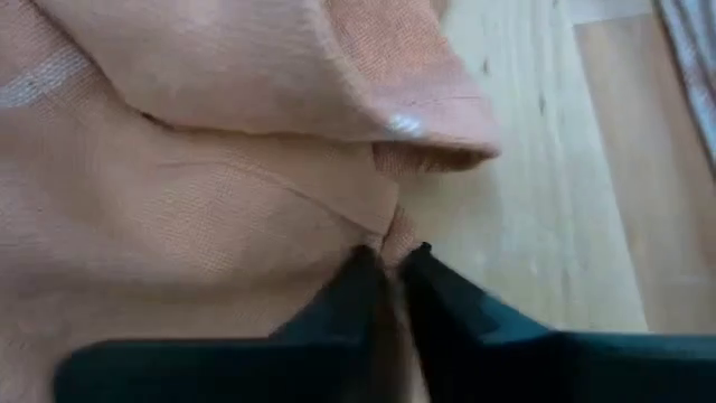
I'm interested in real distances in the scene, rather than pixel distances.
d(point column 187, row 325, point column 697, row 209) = 13.4 cm
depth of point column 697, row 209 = 9.0 cm
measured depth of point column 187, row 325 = 9.4 cm
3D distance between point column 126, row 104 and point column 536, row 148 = 10.8 cm
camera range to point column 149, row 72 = 8.5 cm
